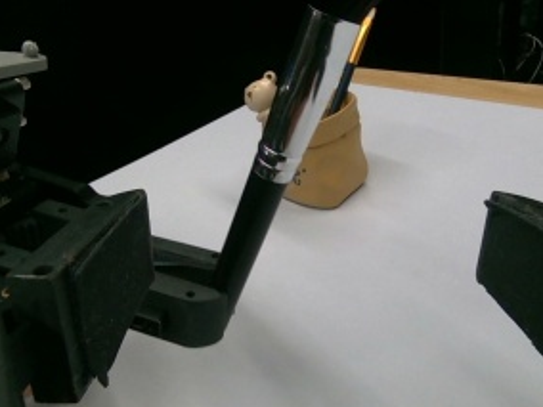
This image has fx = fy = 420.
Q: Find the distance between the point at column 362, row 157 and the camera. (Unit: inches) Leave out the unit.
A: 12.9
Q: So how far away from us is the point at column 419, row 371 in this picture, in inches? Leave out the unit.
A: 7.9
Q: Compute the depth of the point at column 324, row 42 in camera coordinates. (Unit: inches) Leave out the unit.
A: 3.8
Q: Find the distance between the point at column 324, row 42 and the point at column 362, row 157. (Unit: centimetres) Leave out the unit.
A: 23.9
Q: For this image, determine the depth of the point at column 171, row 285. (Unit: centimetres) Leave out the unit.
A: 14.1
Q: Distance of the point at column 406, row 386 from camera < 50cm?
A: yes
